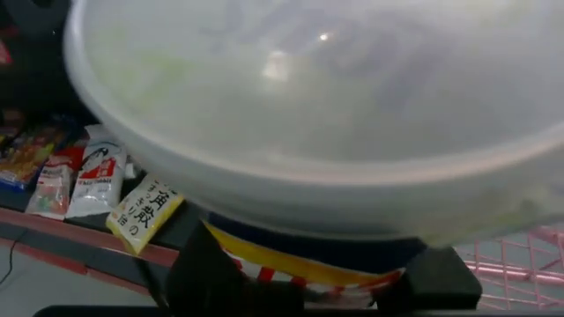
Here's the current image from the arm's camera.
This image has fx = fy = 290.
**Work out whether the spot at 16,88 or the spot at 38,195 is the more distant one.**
The spot at 16,88.

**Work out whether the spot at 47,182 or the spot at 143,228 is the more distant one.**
The spot at 47,182.

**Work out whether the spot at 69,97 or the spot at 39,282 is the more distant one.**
The spot at 39,282.

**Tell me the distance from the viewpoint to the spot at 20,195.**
About 68.0 cm.

